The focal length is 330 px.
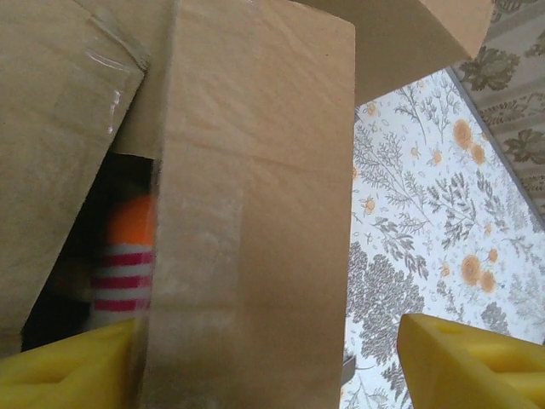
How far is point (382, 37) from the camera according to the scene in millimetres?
201

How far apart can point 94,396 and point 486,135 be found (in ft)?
1.89

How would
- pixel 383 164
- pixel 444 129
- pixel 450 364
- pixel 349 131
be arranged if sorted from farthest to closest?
pixel 444 129, pixel 383 164, pixel 349 131, pixel 450 364

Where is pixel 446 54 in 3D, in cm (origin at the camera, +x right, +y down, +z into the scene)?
(10.0, -8.7, 19.1)

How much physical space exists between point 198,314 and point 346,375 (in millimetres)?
309

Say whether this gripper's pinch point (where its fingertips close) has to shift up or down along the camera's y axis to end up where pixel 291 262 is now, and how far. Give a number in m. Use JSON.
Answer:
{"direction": "up", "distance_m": 0.021}

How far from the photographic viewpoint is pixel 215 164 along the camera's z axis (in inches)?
3.00

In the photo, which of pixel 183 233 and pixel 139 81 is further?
pixel 139 81

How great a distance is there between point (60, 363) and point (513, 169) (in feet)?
2.11

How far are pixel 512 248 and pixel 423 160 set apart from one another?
22.3 centimetres

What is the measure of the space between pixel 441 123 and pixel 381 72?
24.7 centimetres

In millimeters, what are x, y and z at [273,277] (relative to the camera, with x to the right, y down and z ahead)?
(0, 18, 81)

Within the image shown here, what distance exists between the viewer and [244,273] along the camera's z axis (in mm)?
78

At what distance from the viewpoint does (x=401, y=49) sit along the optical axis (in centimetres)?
20.2

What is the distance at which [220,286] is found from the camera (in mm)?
75

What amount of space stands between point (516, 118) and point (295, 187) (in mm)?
531

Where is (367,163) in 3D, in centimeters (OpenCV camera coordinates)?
(10.1, -4.5, 36.3)

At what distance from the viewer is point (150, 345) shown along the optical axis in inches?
2.70

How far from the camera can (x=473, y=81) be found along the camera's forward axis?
0.47 m

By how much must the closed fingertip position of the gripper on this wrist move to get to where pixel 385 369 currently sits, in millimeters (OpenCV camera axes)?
(118, 143, 264)

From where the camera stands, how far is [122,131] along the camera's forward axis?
3.80 inches

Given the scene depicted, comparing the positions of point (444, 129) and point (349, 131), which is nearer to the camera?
point (349, 131)

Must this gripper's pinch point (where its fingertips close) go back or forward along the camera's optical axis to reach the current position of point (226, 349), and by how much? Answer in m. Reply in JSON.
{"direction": "back", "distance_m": 0.018}

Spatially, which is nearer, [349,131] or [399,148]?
[349,131]

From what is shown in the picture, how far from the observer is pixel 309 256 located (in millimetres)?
85

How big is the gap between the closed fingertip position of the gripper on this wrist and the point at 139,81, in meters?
0.08

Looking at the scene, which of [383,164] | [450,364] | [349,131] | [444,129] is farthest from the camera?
[444,129]
